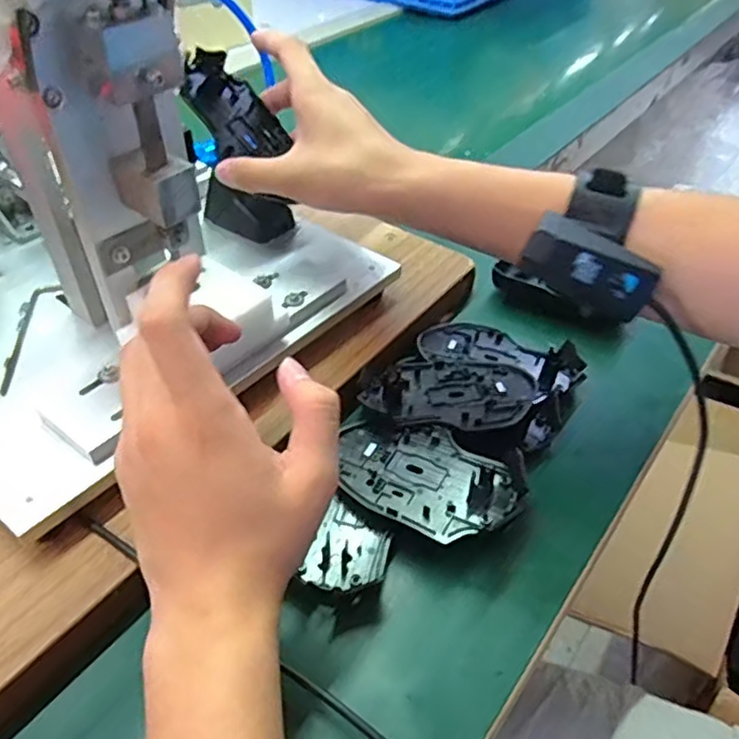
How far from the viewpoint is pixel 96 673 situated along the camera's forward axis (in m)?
0.306

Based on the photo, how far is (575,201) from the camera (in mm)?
362

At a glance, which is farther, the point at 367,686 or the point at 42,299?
the point at 42,299

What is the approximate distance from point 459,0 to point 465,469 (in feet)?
3.241

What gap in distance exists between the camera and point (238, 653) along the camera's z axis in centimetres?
24.3

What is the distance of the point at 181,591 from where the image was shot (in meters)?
0.260

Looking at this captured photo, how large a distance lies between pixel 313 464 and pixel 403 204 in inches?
7.53

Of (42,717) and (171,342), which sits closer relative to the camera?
(171,342)

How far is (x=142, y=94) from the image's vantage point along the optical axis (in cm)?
30.5

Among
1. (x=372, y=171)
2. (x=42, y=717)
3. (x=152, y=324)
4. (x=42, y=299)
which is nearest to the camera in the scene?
(x=152, y=324)

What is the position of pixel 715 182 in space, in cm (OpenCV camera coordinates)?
(61.9, -33.2, 117.2)

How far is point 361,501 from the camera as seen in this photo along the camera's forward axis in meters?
0.362

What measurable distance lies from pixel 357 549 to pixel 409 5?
1051 millimetres

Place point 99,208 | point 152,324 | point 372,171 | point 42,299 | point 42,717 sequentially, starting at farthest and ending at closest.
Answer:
1. point 42,299
2. point 372,171
3. point 99,208
4. point 42,717
5. point 152,324

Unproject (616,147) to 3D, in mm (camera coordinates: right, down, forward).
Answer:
(473, -422, 1259)

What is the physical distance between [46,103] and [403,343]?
0.258 m

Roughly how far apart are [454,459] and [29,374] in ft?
0.846

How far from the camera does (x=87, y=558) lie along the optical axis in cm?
32.2

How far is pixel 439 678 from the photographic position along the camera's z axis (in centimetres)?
30.5

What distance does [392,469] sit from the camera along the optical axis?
0.377m

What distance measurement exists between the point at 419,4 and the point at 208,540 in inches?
43.44

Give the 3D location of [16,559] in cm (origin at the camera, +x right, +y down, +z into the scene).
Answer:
(-18.0, 9.7, 32.2)
